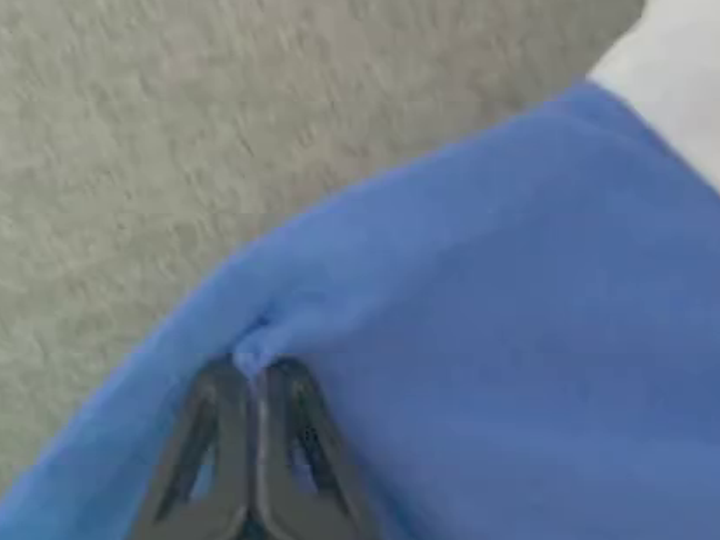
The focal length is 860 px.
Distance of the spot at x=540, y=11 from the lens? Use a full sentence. In this image, the depth of the spot at x=540, y=11 is roughly 0.134 m.
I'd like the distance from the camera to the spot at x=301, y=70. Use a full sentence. The camera sees the spot at x=301, y=70 at a depth of 0.133 m.
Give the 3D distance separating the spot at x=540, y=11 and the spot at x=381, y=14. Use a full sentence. The spot at x=540, y=11 and the spot at x=381, y=14 sit about 0.024 m from each other.
